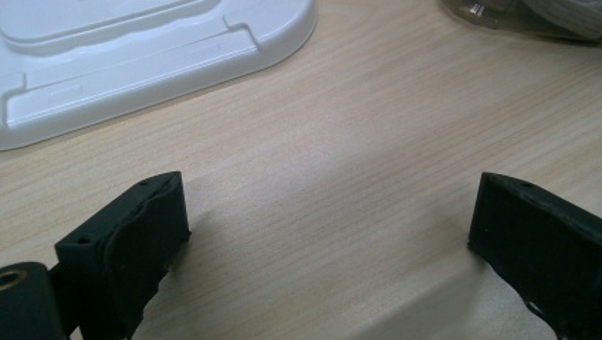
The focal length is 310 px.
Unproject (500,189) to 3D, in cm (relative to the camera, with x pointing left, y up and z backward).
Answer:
(-4.8, -0.5, -7.4)

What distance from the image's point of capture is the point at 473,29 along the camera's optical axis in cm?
14.1

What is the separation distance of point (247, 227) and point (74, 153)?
0.238 feet

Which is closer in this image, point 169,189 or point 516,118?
point 169,189

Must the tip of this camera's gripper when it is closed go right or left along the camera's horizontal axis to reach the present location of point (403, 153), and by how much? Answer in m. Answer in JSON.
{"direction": "right", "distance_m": 0.028}

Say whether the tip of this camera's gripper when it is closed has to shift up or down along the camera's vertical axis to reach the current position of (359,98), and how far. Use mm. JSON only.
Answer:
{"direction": "up", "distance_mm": 36}

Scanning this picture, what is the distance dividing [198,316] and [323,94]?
0.091 m

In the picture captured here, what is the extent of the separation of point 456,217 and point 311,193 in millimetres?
49

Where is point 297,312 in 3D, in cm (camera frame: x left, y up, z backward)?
(0.1, -4.2, -9.0)

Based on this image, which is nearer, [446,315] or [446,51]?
[446,315]

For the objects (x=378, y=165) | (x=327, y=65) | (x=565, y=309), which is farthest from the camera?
(x=327, y=65)

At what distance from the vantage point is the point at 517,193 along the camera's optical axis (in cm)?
7.1

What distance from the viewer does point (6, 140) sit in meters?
0.110

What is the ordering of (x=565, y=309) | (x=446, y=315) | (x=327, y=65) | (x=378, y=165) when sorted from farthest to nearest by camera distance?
(x=327, y=65)
(x=378, y=165)
(x=446, y=315)
(x=565, y=309)

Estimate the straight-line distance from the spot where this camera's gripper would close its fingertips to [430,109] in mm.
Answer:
53

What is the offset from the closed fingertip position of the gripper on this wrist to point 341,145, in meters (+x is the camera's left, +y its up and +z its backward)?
(-0.005, 0.017, -0.001)

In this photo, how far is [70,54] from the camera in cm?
12.5

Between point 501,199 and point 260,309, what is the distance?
7.2 cm

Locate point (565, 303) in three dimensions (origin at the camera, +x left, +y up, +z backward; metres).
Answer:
(-0.053, -0.027, -0.062)

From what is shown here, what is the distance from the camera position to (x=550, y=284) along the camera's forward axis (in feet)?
0.211

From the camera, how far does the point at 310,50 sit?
13.6 centimetres

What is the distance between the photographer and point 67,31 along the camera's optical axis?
4.96 inches

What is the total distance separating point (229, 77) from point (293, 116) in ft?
0.107

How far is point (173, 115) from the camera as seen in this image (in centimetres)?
12.1

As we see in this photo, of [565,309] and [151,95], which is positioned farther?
[151,95]

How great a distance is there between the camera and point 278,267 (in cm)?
9.6
